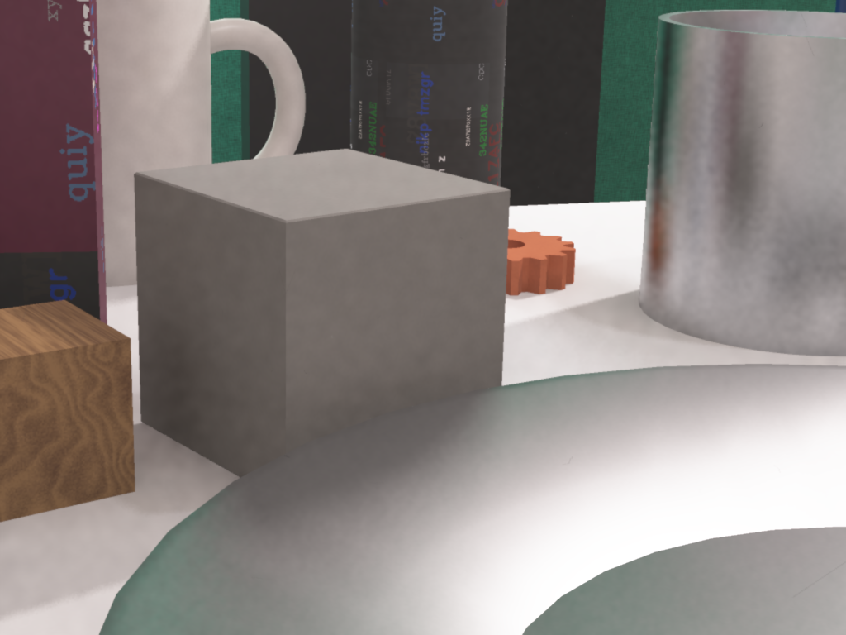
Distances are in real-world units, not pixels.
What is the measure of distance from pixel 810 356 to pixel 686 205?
53mm

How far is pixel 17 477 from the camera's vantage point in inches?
11.41

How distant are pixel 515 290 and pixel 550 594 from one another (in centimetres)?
20.9

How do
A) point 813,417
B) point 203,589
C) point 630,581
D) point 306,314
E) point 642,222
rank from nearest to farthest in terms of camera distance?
point 203,589, point 630,581, point 306,314, point 813,417, point 642,222

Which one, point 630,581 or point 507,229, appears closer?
point 630,581

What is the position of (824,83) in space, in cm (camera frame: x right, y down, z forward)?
(10.3, -6.0, 38.7)

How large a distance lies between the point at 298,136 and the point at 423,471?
0.25m

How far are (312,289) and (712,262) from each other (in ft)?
0.51

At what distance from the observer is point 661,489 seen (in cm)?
29.2

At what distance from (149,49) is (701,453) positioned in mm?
222

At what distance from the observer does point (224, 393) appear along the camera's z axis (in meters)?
0.31

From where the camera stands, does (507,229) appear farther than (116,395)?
Yes

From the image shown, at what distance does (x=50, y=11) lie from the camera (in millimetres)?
319

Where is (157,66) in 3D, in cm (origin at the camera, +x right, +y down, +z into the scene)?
(-7.9, -7.4, 44.6)

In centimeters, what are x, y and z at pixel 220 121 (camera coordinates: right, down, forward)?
(-37.0, -35.8, 274.8)

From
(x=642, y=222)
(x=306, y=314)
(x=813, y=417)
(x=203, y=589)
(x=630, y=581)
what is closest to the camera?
(x=203, y=589)

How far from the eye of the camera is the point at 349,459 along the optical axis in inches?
11.02

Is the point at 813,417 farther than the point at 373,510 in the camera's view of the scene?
Yes

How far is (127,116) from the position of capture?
44.4 centimetres

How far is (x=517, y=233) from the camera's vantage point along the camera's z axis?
491 mm

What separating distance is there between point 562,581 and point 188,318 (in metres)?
0.10

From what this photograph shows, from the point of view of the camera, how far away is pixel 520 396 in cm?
31.4

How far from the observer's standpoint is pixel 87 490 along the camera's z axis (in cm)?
29.9
